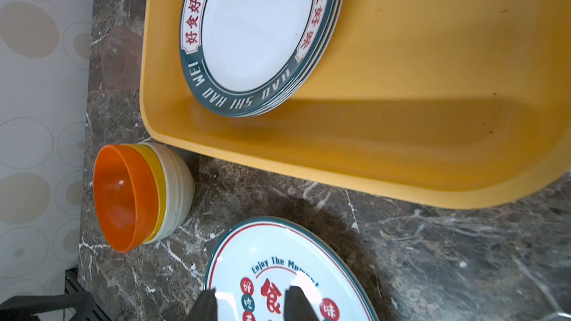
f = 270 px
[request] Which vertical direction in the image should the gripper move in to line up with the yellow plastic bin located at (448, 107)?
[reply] Up
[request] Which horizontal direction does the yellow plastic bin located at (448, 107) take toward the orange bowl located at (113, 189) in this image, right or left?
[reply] Left
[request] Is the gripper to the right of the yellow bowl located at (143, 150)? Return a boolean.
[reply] True
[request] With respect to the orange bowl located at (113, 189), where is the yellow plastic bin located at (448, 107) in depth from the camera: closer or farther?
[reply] Closer
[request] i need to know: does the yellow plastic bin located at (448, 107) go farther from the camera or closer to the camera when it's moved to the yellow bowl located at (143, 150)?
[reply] Farther
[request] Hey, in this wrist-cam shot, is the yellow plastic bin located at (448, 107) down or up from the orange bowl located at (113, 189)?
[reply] Up
